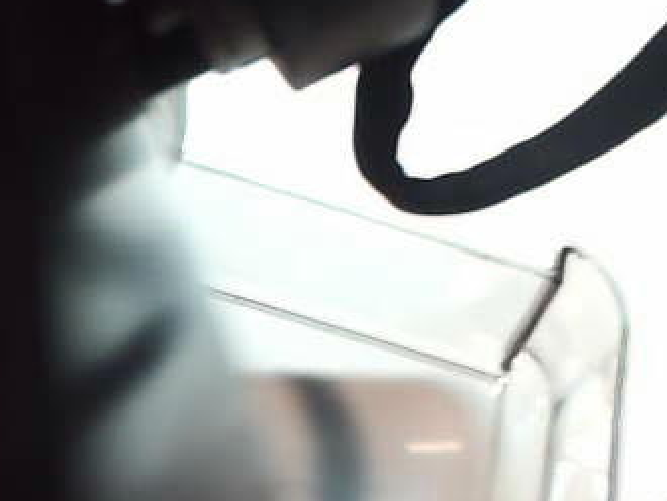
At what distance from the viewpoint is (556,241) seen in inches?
10.65

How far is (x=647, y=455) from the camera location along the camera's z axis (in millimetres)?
241

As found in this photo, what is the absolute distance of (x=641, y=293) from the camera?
0.869ft

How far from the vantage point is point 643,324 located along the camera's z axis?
10.24 inches

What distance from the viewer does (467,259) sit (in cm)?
26.5

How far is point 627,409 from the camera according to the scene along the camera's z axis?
0.811 ft

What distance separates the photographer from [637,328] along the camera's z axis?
0.259 metres

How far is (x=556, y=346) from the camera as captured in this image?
25.4 cm
